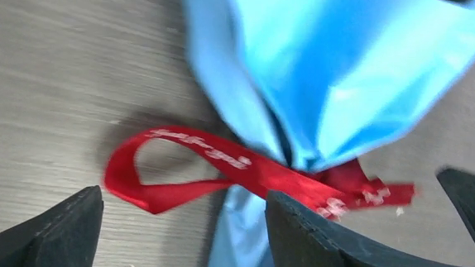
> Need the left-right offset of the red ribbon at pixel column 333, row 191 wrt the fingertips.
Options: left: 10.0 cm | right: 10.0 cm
right: 10.0 cm
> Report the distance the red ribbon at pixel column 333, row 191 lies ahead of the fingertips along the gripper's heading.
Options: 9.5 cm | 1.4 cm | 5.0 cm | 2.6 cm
5.0 cm
